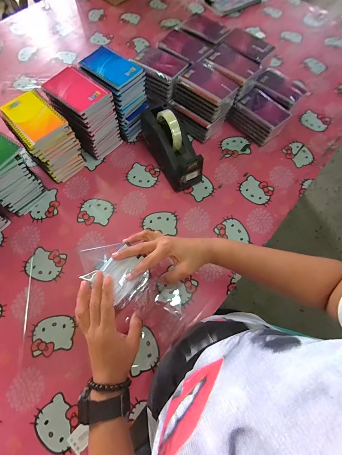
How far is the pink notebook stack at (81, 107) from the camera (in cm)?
55.0
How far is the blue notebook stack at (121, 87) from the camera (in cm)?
57.9
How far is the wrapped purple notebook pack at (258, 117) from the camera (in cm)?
61.5
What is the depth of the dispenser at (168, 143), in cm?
53.9
